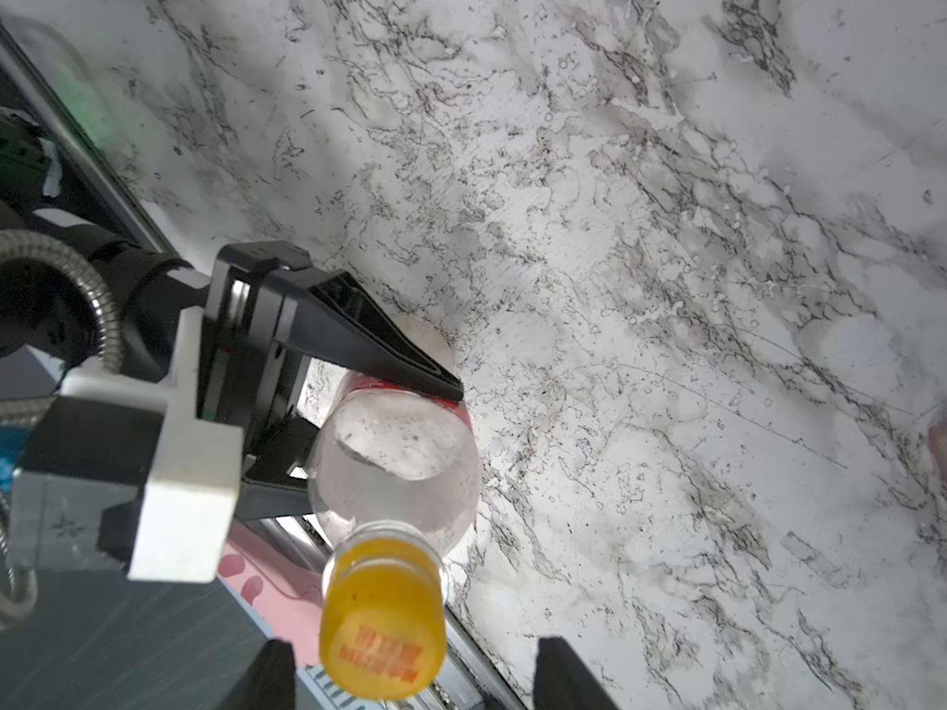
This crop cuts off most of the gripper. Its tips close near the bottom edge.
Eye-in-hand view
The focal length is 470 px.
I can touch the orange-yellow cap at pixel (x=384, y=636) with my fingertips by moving 0.8 centimeters to the left, 0.4 centimeters up and 0.5 centimeters forward.
